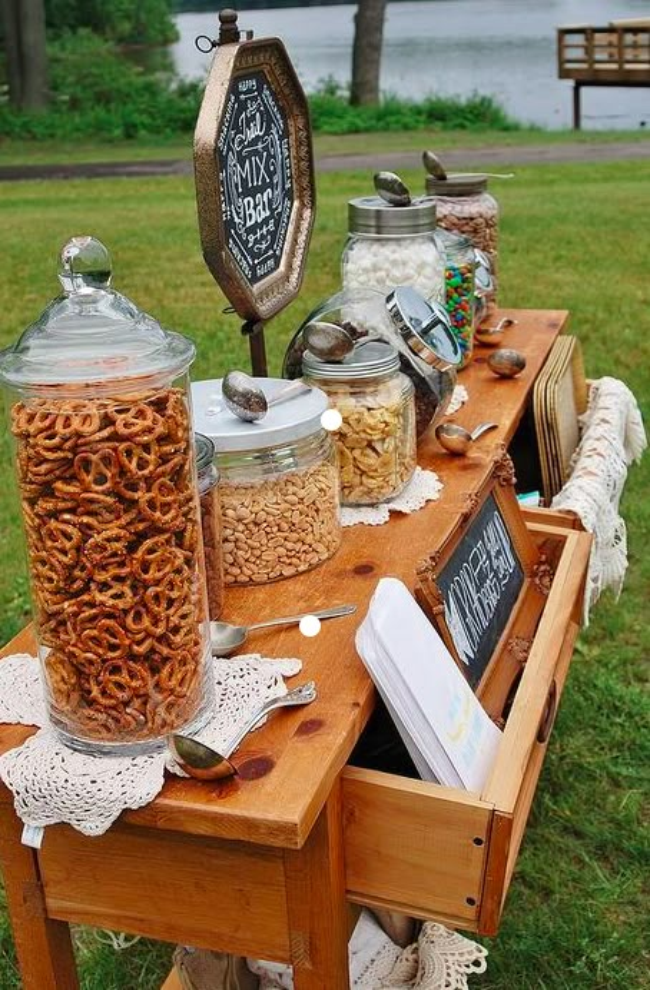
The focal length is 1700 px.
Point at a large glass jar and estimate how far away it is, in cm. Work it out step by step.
Pixel: (272, 484)
Endpoints: (255, 379), (288, 577)
Size in the image = √((288 - 255)² + (577 - 379)²) = 201 px
True size ≈ 19.4 cm
Distance = focal length · true size / size in the image = 1700 · 19.4 / 201 = 164.1 cm
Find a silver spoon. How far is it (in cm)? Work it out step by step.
Pixel: (218, 761)
Endpoints: (181, 768), (315, 687)
Size in the image = √((315 - 181)² + (768 - 687)²) = 157 px
True size ≈ 12.6 cm
Distance = focal length · true size / size in the image = 1700 · 12.6 / 157 = 136.4 cm
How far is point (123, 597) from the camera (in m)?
1.324
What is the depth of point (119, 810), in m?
1.350
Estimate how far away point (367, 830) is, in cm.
147.7
